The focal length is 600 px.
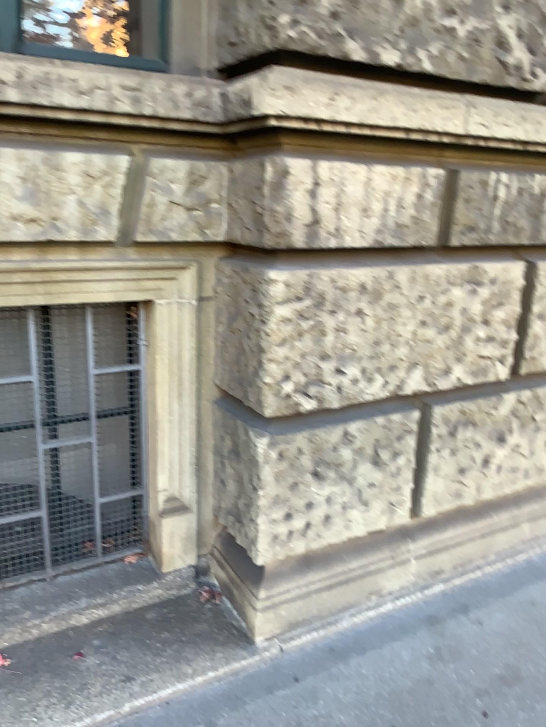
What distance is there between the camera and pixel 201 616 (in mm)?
2113

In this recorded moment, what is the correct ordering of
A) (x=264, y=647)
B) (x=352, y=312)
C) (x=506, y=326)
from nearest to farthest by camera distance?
(x=352, y=312) < (x=264, y=647) < (x=506, y=326)

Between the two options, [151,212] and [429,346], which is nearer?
[151,212]

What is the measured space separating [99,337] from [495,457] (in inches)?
62.6

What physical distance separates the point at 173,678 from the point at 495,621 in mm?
1189

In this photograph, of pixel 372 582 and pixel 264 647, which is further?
pixel 372 582

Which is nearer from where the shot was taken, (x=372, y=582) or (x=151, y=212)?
(x=151, y=212)

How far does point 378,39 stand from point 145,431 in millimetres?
1462

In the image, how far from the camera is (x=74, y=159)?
1.65 metres

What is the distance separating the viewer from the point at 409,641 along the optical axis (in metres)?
2.11

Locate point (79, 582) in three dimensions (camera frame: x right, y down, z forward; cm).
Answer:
(-68, 80, 212)

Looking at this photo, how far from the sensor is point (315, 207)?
172 centimetres

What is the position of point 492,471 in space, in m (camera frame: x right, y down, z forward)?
(0.89, 0.47, 2.41)

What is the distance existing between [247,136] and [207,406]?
0.92 meters

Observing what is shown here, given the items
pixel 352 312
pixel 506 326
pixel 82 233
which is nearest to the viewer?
pixel 82 233

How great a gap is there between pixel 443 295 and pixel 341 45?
84 centimetres

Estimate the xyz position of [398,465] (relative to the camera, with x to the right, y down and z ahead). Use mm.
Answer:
(451, 395, 2143)

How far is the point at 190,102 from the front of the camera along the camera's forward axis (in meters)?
1.71

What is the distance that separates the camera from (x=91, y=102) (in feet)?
5.29

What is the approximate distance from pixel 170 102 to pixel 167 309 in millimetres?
630

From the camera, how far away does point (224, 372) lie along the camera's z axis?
2.06 meters

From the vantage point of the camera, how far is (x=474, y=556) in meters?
2.47

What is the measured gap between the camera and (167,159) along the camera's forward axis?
1781 mm
